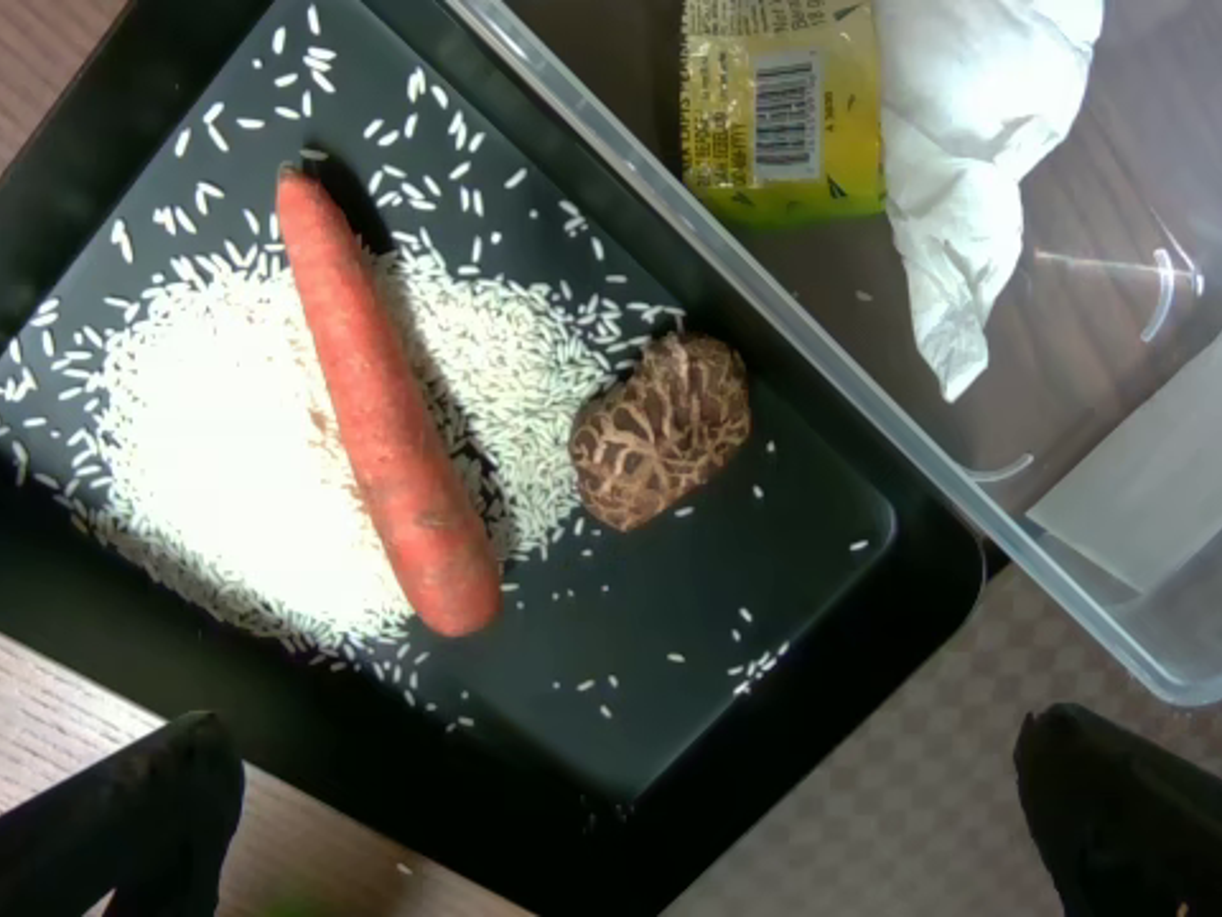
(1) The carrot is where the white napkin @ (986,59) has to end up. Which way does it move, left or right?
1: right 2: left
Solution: 2
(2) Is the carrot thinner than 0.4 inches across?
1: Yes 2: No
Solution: 2
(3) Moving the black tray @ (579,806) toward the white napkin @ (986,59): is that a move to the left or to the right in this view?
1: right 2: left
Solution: 1
